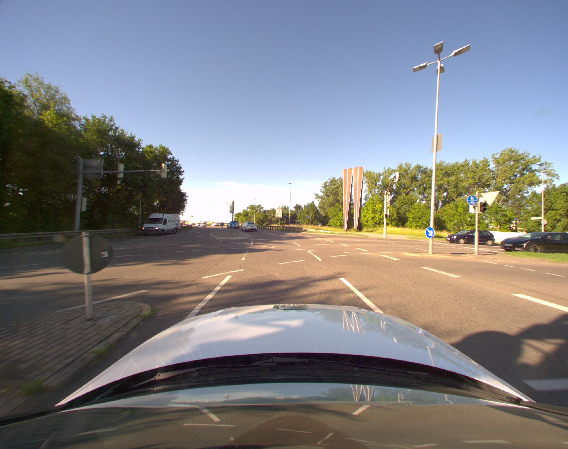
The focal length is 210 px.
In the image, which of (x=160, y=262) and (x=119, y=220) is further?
(x=119, y=220)

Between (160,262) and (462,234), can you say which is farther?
(462,234)

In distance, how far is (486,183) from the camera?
70.5m

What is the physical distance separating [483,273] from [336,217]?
72.7 meters

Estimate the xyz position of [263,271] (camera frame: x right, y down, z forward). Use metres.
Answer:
(-0.81, 1.57, 7.06)

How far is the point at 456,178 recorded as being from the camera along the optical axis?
70221 mm

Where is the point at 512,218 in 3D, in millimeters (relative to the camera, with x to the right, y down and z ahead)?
(53867, -1171, 50948)

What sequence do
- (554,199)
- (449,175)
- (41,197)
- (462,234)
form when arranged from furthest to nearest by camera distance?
(449,175) > (554,199) > (462,234) > (41,197)

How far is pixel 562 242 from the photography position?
13.5m

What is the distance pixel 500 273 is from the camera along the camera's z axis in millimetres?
6716

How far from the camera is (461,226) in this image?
55.1m

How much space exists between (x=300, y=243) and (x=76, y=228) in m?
17.9

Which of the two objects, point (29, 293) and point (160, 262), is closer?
point (29, 293)

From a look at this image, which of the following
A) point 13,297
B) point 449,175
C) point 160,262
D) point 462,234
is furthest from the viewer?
point 449,175

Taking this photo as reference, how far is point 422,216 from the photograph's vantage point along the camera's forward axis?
61.5 meters

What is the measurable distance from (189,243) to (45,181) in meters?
12.4

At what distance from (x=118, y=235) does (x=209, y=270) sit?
19.9m

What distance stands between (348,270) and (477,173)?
78.9m

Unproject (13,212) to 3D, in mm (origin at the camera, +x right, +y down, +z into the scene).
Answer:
(-20347, -750, 15730)

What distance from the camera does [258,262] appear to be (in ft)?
28.0

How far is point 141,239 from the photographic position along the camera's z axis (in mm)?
19077

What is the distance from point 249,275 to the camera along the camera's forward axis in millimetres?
6583

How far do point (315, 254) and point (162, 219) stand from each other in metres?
22.6
